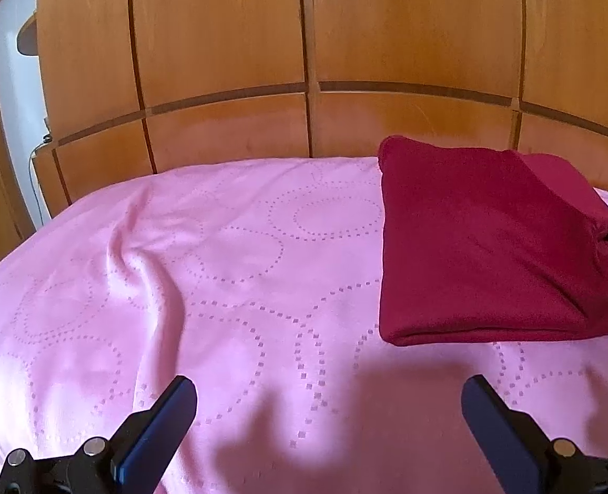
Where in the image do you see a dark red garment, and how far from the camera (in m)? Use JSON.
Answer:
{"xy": [490, 253], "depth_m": 0.214}

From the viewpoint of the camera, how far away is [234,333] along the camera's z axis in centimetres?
22.8

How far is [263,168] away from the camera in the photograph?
52.2cm

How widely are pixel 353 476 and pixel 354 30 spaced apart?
0.591 m

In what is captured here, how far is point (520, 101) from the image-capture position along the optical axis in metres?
0.449

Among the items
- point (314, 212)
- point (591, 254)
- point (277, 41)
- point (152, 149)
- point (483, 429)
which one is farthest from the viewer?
point (152, 149)

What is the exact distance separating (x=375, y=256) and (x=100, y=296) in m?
0.271

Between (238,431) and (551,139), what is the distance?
0.674 m

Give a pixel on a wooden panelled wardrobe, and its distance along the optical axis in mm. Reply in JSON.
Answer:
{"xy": [317, 43], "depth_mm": 485}

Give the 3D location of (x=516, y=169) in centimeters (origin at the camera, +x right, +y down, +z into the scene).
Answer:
(20.8, -8.5, 26.8)

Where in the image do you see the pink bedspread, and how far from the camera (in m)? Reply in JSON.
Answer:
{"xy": [233, 306], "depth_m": 0.250}

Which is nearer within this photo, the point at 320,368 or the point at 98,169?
the point at 320,368

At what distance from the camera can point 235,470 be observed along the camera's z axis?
143 mm

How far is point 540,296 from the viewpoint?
180 millimetres

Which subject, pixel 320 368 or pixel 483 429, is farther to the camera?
pixel 320 368

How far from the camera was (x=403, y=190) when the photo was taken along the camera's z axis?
300mm

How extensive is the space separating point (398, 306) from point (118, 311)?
236 mm

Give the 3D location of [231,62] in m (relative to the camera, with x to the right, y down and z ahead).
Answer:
(-0.139, -0.349, 0.528)

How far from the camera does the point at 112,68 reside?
55.0 cm

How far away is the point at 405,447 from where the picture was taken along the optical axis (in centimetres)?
14.7
